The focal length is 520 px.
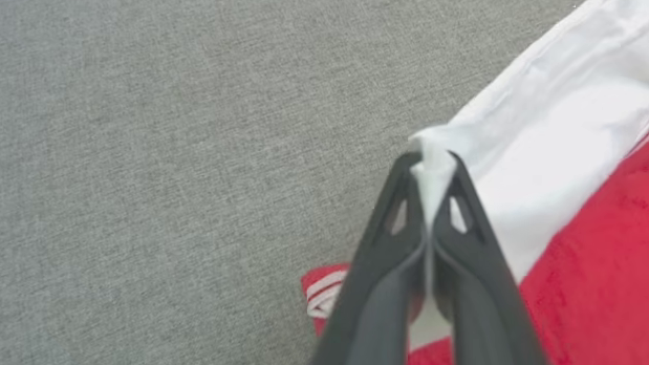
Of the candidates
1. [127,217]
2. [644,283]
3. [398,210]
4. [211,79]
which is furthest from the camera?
[211,79]

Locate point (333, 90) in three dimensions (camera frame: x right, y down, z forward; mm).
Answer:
(5, -43, 237)

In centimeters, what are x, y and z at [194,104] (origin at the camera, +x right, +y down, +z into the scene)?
(-5.8, -3.6, 24.1)

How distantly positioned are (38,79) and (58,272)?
9.6 centimetres

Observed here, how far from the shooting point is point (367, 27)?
0.817 feet

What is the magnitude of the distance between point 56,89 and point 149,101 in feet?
0.150

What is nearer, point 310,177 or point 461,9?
point 310,177

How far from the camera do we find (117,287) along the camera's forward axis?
21.5cm

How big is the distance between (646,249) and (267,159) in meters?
0.164

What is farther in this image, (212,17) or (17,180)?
(212,17)

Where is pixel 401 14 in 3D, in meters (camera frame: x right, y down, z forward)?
(0.038, -0.086, 0.251)

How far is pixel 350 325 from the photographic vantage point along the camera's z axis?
2.78 inches

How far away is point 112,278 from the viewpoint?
0.217m

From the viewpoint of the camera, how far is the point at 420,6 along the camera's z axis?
25.2 cm

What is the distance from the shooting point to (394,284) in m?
0.076

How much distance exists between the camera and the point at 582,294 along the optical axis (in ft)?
0.635

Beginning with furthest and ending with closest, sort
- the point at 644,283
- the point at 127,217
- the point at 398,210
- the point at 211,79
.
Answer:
the point at 211,79 > the point at 127,217 > the point at 644,283 > the point at 398,210

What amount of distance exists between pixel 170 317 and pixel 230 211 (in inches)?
1.78

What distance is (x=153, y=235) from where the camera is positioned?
22.1 centimetres

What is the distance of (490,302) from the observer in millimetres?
71

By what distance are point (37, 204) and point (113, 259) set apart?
43mm

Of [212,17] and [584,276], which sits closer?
[584,276]
